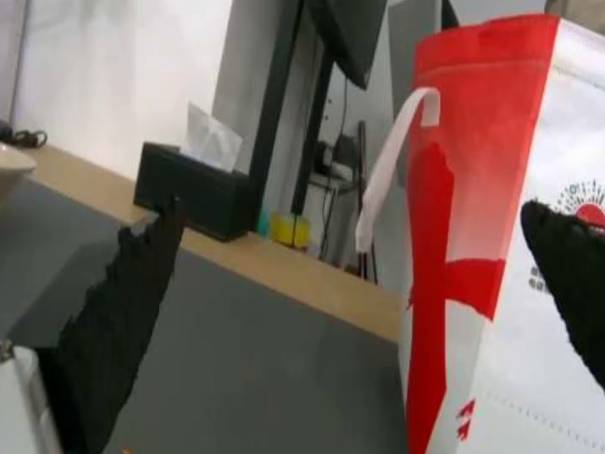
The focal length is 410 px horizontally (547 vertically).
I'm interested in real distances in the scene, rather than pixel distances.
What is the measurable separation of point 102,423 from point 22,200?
68.4 cm

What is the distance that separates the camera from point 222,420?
35.3 centimetres

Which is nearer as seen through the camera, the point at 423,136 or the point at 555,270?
the point at 555,270

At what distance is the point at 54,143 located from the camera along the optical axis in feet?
3.441

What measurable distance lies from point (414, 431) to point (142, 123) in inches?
34.94

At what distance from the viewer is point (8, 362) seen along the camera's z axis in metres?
0.071

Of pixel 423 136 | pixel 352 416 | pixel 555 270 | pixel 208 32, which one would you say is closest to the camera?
pixel 555 270

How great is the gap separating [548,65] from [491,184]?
2.58 inches

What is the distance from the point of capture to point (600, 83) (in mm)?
241

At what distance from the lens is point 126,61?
99.0cm

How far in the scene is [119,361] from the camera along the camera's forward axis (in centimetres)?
9.3

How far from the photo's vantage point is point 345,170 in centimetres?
249.8

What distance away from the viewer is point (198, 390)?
0.379 metres

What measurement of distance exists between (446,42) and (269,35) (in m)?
0.872

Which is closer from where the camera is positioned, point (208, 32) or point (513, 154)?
point (513, 154)

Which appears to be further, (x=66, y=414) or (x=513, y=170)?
(x=513, y=170)

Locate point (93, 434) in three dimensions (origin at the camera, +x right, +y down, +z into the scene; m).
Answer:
(-0.041, 0.031, 0.083)

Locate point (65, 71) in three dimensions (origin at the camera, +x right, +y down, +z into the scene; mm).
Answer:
(-585, -289, 1030)

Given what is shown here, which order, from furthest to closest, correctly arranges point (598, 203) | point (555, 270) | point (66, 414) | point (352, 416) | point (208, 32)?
point (208, 32) > point (352, 416) > point (598, 203) > point (555, 270) > point (66, 414)

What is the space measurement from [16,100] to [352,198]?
6.169 feet

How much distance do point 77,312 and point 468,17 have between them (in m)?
3.015

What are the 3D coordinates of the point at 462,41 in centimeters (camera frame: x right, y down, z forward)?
(11.9, -10.4, 29.5)

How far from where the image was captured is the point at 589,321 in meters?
0.096
